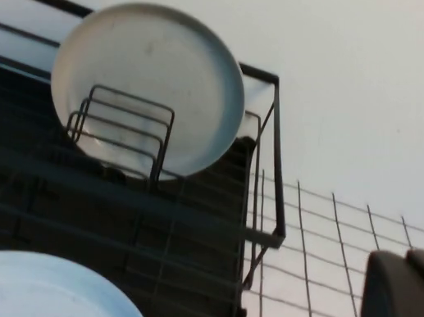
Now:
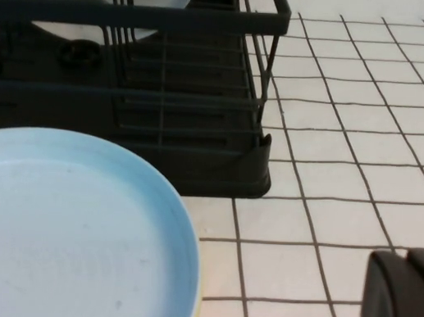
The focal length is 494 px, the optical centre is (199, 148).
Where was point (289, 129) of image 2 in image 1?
[263, 296]
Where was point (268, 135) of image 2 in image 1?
[245, 309]
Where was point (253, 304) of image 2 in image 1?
out of view
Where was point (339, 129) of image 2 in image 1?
[306, 307]
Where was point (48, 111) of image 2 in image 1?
[72, 235]
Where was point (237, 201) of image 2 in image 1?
out of view
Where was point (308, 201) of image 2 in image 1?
out of view
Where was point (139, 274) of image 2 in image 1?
out of view
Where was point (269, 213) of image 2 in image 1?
out of view
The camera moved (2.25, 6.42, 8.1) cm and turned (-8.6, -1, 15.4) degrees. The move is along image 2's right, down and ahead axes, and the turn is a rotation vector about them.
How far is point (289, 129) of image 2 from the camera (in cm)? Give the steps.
In image 1: (263, 296)
Lens distortion: small
Corrected for the turn = (263, 296) rotated by (8.6, 1, -15.4) degrees = (296, 197)
Parallax in y = 197 - 129 = 68 px
Pixels from centre = 197 - 148 = 49 px
Depth = (focal length * move down - pixels from centre * move ahead) / parallax = (494 * 6.42 - 49 * 8.1) / 68 = (3171.48 - 396.9) / 68 = 2774.58 / 68 = 40.8 cm
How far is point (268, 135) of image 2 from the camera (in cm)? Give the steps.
In image 1: (245, 309)
Lens distortion: small
Corrected for the turn = (245, 309) rotated by (8.6, 1, -15.4) degrees = (282, 213)
Parallax in y = 213 - 135 = 78 px
Pixels from centre = 213 - 148 = 65 px
Depth = (focal length * move down - pixels from centre * move ahead) / parallax = (494 * 6.42 - 65 * 8.1) / 78 = (3171.48 - 526.5) / 78 = 2644.98 / 78 = 33.9 cm
